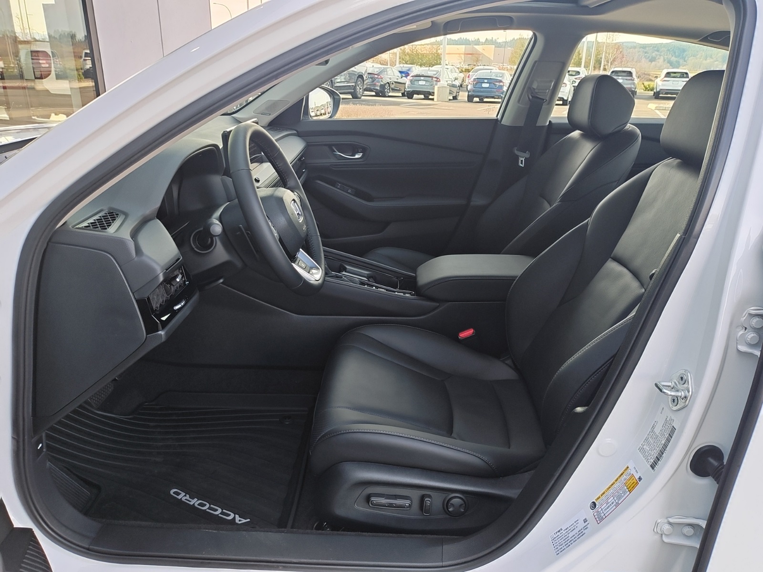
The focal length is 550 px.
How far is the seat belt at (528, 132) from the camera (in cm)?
200.7
